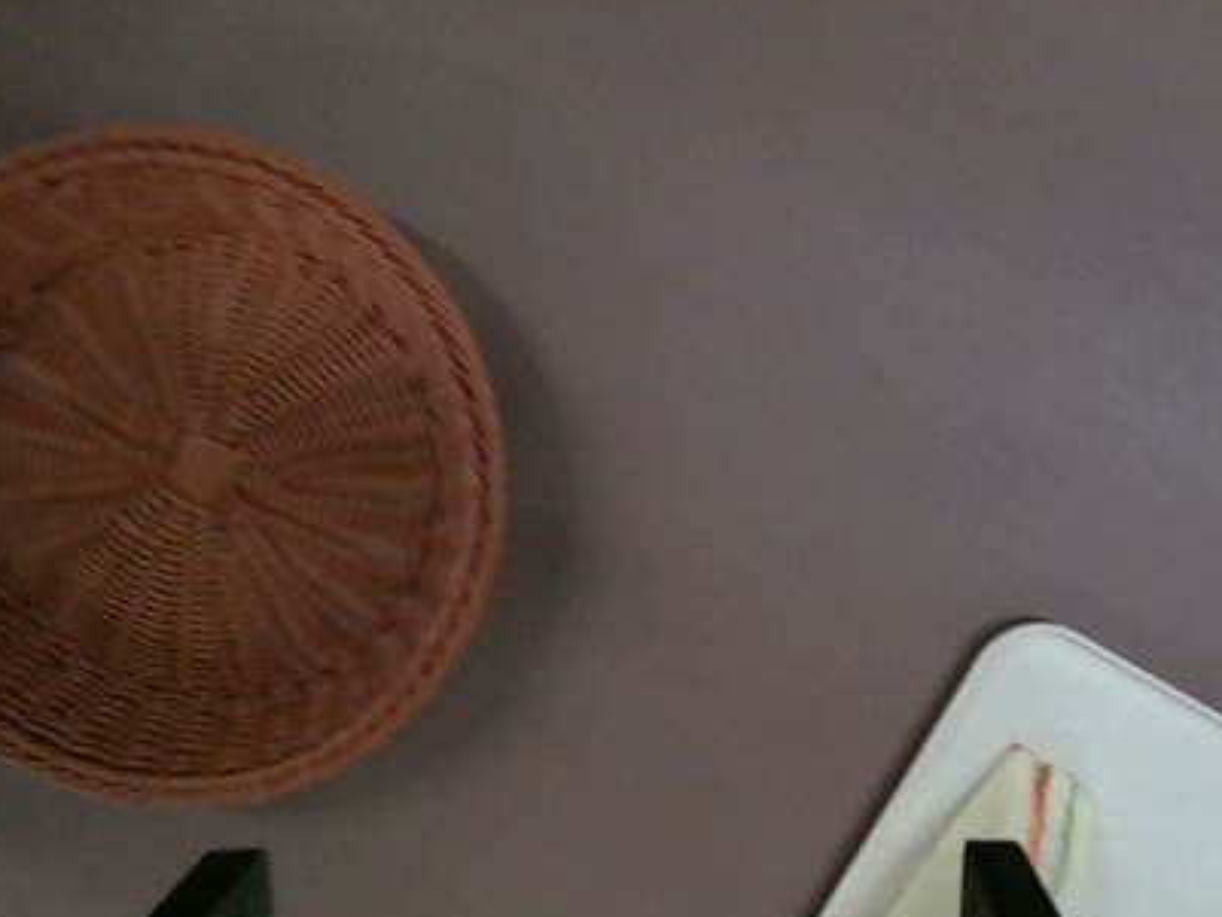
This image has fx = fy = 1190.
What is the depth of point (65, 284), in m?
0.538
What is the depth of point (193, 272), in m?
0.537
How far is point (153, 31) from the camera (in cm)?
53.9
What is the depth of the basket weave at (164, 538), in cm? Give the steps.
Physical span ≈ 29.0 cm
Opposite edges: (164, 132), (164, 802)
Apparent span = 802 − 132 = 670 px
Distance = focal length × physical span / apparent span = 1190 × 29.0 / 670 = 51.5 cm
